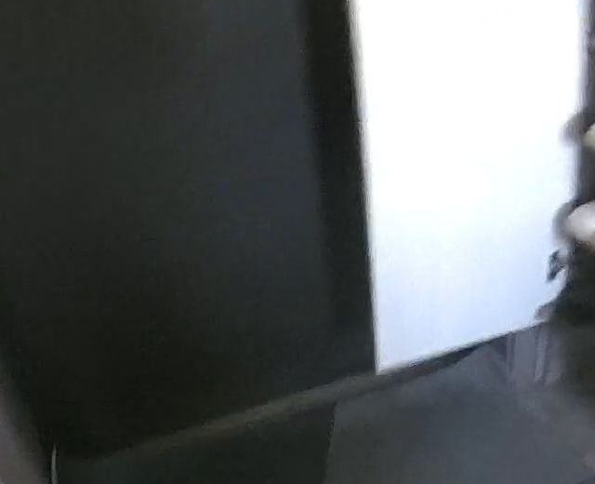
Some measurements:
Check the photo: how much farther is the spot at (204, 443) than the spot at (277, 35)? 213mm.
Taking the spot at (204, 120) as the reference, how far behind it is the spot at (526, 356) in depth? 229mm.
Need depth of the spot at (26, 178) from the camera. 1103mm.
